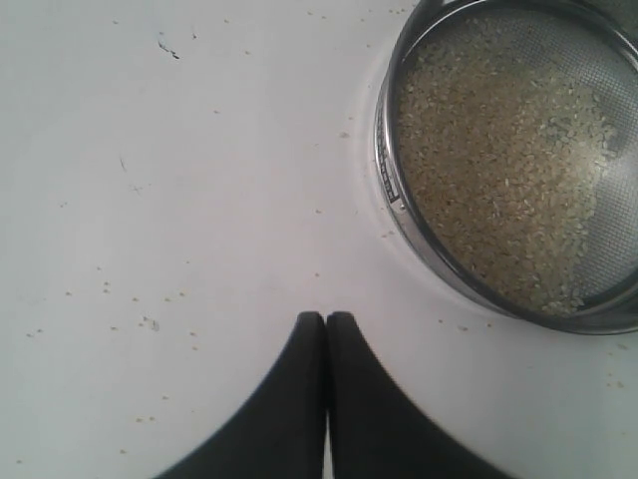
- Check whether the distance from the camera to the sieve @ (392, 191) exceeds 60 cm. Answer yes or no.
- no
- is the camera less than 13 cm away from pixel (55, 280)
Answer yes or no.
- no
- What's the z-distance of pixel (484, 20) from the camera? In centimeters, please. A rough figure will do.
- 30 cm
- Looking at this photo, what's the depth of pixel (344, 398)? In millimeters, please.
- 79 mm
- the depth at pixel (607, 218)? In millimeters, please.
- 288 mm
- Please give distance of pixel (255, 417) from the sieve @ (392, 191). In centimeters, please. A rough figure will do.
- 19 cm
